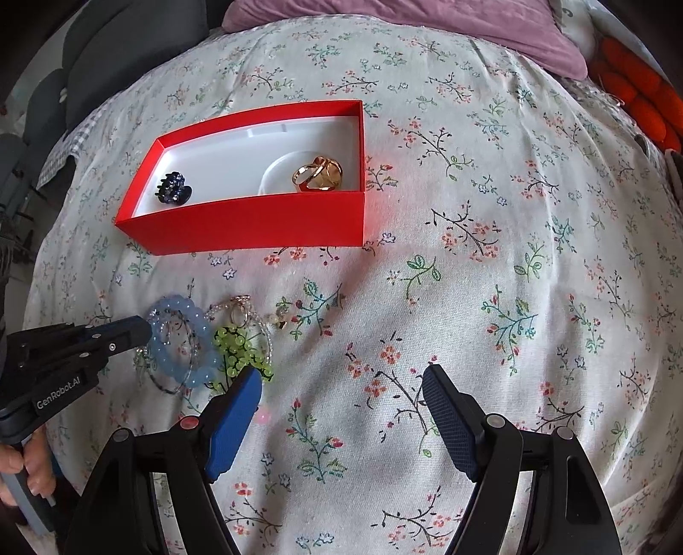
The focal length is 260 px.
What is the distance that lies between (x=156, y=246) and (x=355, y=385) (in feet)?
0.587

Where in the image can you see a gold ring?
(316, 173)

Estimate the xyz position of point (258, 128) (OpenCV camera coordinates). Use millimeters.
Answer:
(-63, -129, 159)

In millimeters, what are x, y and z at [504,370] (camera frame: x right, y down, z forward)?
(100, 43, 136)

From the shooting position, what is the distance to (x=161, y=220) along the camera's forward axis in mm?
133

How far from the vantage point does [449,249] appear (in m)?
0.163

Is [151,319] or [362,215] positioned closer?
[362,215]

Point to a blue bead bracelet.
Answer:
[200, 337]

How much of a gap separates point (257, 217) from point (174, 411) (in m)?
0.142

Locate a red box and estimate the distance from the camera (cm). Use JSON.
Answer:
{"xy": [256, 221], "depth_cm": 14.2}

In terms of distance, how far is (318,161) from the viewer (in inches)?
5.26

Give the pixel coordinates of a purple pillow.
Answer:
(427, 13)

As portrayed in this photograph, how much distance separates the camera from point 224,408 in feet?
0.260

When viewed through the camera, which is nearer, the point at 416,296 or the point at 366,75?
the point at 416,296

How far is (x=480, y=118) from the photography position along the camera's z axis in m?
0.193

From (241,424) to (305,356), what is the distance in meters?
0.068

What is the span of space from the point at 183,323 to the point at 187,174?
113 mm

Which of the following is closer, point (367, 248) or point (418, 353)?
point (418, 353)

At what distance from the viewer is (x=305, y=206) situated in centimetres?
12.9

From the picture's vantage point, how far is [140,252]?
18.2 centimetres

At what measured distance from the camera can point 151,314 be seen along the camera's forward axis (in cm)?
16.7
